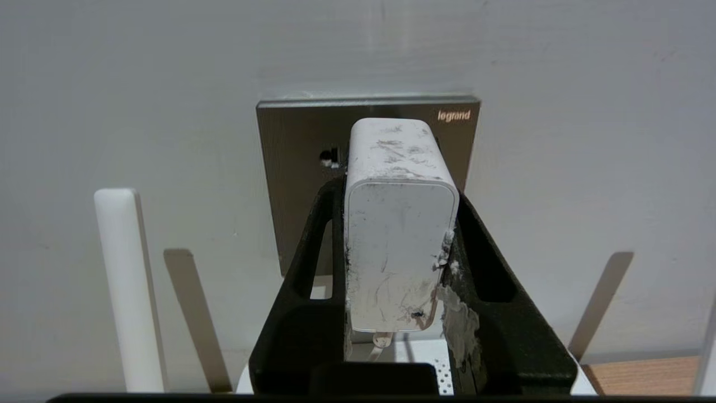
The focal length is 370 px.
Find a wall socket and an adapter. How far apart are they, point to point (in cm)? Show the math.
Wall socket: pixel (291, 168), depth ≈ 15.6 cm
Adapter: pixel (399, 224), depth ≈ 10.7 cm
Gap in the image plane ≈ 4.6 cm
Depth gap = 15.6 − 10.7 = 4.9 cm
Distance = √(gap in the image plane² + depth gap²) = √(4.6² + 4.9²) = 6.7 cm
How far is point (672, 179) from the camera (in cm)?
18.7
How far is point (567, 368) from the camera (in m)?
0.069
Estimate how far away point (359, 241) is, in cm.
11.0
